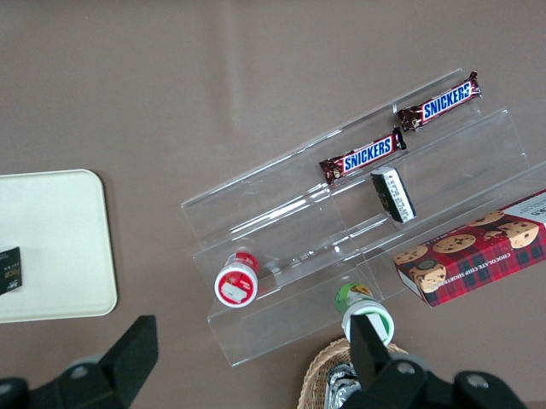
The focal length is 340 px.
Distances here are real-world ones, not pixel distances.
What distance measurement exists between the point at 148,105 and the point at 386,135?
38.4 cm

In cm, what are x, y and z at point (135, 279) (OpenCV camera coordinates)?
(-24.7, 13.4, 58.7)

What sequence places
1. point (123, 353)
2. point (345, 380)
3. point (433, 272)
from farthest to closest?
point (345, 380) → point (433, 272) → point (123, 353)

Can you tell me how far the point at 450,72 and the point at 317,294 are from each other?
416 millimetres

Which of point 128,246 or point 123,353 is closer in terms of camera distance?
point 123,353

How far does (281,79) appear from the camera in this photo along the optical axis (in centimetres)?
55.6

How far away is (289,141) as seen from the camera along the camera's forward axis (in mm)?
564

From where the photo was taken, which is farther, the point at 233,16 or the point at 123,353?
the point at 233,16

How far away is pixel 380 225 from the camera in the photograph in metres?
0.574

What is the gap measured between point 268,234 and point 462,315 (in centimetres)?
37.0

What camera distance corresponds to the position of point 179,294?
1.939ft

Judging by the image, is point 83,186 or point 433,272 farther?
point 83,186

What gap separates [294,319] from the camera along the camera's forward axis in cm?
49.4

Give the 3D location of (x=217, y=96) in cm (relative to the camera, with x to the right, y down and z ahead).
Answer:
(-9.9, -17.4, 55.8)

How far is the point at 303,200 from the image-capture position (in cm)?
56.7

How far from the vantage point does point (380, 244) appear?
54.9cm

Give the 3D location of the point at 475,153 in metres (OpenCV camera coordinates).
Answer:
(0.324, -0.079, 0.560)

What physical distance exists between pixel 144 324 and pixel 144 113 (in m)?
0.503

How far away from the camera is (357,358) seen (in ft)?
0.415

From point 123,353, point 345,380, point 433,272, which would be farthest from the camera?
point 345,380

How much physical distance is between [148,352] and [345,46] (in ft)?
1.793

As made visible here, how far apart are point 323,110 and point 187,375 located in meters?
0.522

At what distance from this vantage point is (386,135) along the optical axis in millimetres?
504
